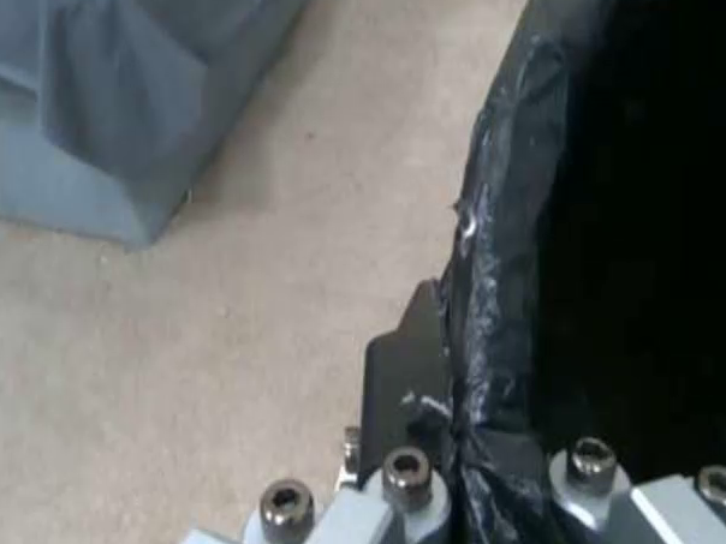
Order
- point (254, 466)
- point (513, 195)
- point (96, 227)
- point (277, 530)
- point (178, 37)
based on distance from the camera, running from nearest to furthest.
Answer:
1. point (277, 530)
2. point (513, 195)
3. point (254, 466)
4. point (178, 37)
5. point (96, 227)

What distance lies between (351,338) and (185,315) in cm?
20.3

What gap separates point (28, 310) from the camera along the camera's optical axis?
2.415 ft

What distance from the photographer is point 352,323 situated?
64.2cm

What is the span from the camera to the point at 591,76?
0.14 m

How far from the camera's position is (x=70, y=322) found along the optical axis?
2.341 ft

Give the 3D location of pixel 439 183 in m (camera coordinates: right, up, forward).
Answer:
(0.096, 0.082, 0.741)

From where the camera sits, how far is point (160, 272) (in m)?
0.74

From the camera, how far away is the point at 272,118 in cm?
88.0

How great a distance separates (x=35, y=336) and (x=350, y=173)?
0.41 metres

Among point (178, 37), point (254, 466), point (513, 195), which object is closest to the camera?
point (513, 195)

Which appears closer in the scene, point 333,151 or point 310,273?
point 310,273

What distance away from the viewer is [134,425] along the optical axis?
610mm

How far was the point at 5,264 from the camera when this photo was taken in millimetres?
790

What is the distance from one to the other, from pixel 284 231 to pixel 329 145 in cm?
13.3

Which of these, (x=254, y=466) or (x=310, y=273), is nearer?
(x=254, y=466)

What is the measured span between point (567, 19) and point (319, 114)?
75.1 cm

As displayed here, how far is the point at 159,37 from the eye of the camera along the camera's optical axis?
623mm

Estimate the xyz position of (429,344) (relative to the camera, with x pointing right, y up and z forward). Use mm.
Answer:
(15, -12, 127)

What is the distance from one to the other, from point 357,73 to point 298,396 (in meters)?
0.45

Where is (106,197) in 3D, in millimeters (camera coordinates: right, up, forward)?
(-309, 66, 724)

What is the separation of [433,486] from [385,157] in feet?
2.31

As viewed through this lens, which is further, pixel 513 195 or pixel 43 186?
pixel 43 186
